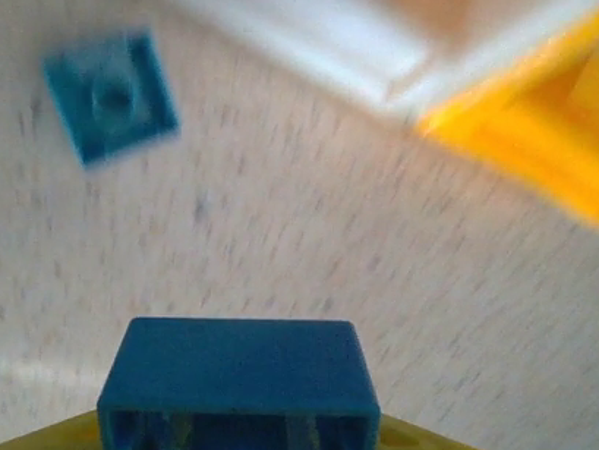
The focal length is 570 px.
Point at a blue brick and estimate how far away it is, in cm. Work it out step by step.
Location: (109, 91)
Opposite edges: (91, 41), (133, 146)
Span in pixels = sqrt((133 - 91)^2 + (146 - 41)^2) = 113 px
Actual span ≈ 3.1 cm
Depth = focal length * actual span / span in pixels = 570 * 3.1 / 113 = 15.6 cm
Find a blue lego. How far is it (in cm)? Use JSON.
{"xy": [239, 422], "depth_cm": 7.2}
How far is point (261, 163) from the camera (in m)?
0.21
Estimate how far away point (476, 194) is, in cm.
24.8
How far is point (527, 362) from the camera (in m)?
0.30
